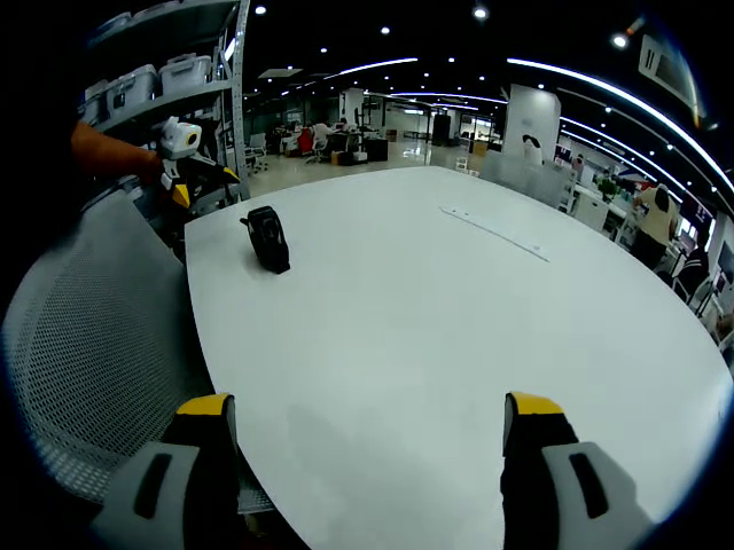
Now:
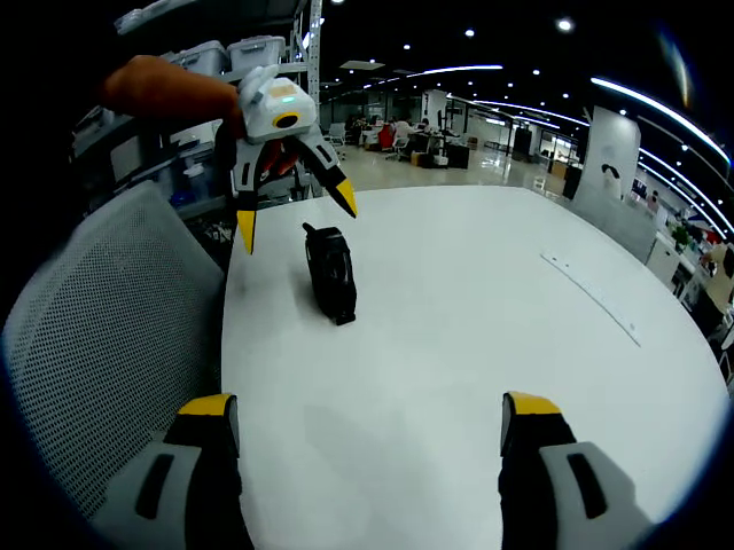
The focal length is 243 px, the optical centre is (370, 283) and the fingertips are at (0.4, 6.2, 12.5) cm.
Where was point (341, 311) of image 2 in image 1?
[279, 264]
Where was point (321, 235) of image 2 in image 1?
[257, 211]
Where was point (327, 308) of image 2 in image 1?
[269, 265]
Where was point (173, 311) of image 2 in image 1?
[148, 294]
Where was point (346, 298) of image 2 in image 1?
[282, 253]
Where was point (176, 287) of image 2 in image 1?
[148, 274]
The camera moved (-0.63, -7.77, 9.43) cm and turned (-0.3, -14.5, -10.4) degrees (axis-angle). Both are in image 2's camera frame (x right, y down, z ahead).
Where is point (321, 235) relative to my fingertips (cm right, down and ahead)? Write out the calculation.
Match in image 1: (257, 211)
Lens distortion: too large to triangulate
Depth ≈ 26.8 cm
Right of the camera ≈ -5.6 cm
Down from the camera ≈ -5.5 cm
Offset = (right, down, depth) − fingertips = (-5.6, -5.5, 26.8) − (0.4, 6.2, 12.5) = (-6.0, -11.7, 14.3) cm
If I closed now, would that point be between the fingertips? no
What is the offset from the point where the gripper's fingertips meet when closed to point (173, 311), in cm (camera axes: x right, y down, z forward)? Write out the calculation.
Match in image 1: (148, 294)
Lens distortion: too large to triangulate
Depth ≈ 20.9 cm
Right of the camera ≈ -22.5 cm
Down from the camera ≈ 3.2 cm
Offset = (right, down, depth) − fingertips = (-22.5, 3.2, 20.9) − (0.4, 6.2, 12.5) = (-22.9, -3.0, 8.4) cm
If I closed now, would that point be between the fingertips? no
